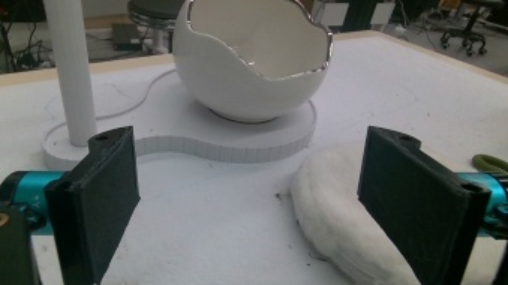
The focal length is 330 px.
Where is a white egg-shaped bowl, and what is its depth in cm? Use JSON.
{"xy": [252, 50], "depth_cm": 33.3}
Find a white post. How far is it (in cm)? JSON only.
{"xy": [62, 35], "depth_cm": 19.3}
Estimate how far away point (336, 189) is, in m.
0.21
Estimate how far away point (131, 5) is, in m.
1.09
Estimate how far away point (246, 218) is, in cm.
21.9
